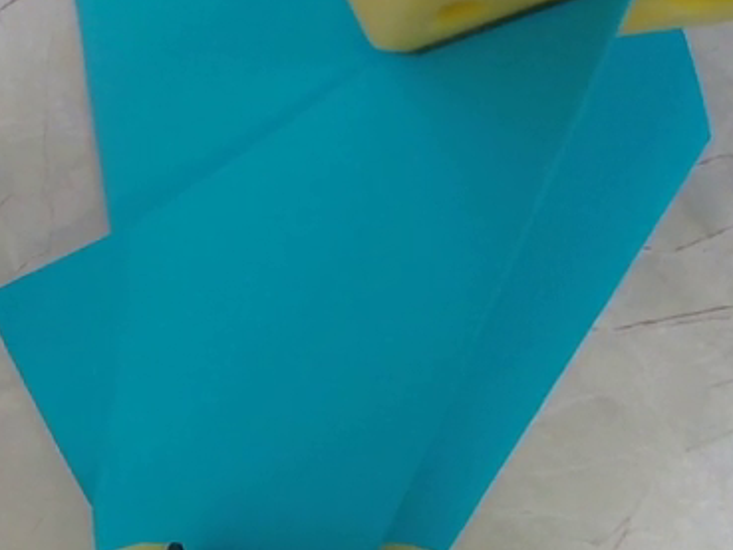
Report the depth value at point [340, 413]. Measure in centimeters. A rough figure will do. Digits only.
9
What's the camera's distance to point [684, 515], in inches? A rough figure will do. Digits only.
5
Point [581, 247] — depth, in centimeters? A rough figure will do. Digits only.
12
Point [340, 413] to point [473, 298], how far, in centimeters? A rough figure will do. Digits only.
2
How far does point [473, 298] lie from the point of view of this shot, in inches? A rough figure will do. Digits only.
3
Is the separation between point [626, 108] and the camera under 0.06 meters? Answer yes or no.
no
